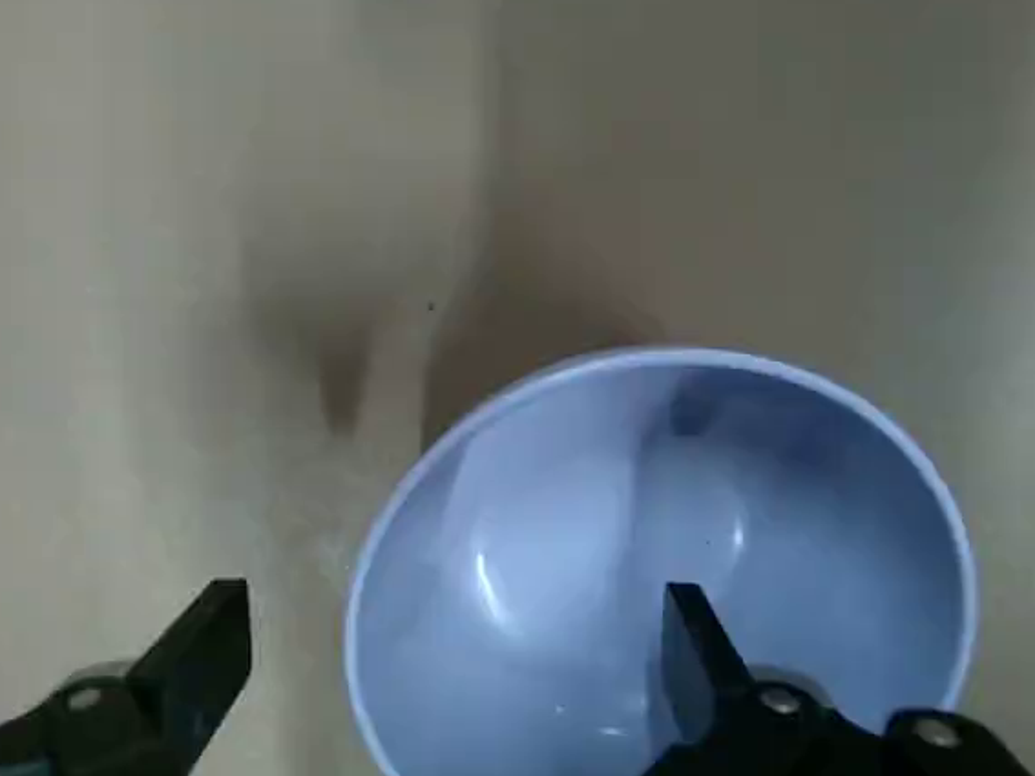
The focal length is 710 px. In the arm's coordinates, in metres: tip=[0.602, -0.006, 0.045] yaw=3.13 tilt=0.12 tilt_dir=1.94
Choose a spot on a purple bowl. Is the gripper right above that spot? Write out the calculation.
Purple bowl: at (533, 499)
Where the gripper would land: (462, 533)
Offset right in the picture ≈ 0.019 m
Offset up in the picture ≈ 0.006 m
Picture right, in the arm's axes = (cos(yaw), sin(yaw)) = (cos(3.13), sin(3.13)) = (-1.000, 0.012)
Picture up, in the arm's axes = (-sin(yaw), cos(yaw)) = (-0.012, -1.000)
Move = offset right × picture right + offset up × picture up = 0.019 × (-1.000, 0.012) + 0.006 × (-0.012, -1.000) = (-0.019, -0.006) m
Goal = tip + move = (0.602, -0.006) + (-0.019, -0.006) = (0.583, -0.012) m
Length of the move = √((-0.019)² + (-0.006)²) = 0.01992 m
Lined up (within 0.02 m)? 0.01992 < 0.02, so yes
